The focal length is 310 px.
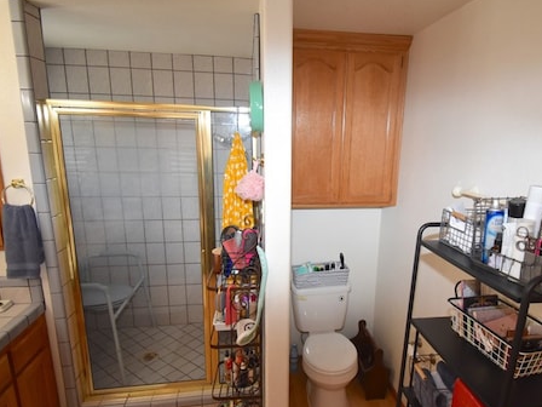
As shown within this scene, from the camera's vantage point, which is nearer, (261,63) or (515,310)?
(515,310)

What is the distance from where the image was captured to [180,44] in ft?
7.10

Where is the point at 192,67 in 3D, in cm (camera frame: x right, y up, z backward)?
(-54, 99, -239)

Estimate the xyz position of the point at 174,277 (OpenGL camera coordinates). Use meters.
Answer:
(-0.77, -0.62, -2.67)

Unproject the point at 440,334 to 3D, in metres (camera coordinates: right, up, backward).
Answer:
(0.66, -0.51, -1.11)

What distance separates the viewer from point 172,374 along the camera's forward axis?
2.23 m

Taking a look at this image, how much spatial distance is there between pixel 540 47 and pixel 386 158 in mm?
1011

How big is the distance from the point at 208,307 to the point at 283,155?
127cm

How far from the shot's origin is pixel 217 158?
7.95ft

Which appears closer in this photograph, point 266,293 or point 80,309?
point 266,293

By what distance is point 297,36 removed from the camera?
178cm

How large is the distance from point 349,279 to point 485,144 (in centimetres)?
130

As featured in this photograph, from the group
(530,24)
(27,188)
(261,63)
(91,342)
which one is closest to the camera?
(530,24)

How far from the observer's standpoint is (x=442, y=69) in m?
1.51

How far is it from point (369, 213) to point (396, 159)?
1.54 feet

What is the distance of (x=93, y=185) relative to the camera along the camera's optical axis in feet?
8.02

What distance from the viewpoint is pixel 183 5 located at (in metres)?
1.57

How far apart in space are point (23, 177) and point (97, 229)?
0.80m

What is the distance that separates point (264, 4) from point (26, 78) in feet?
4.03

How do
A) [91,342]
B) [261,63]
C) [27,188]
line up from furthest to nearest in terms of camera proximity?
[91,342] → [27,188] → [261,63]

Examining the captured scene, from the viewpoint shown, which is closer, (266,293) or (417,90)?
(266,293)

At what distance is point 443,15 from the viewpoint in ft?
4.85

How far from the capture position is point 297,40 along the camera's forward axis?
1792 millimetres
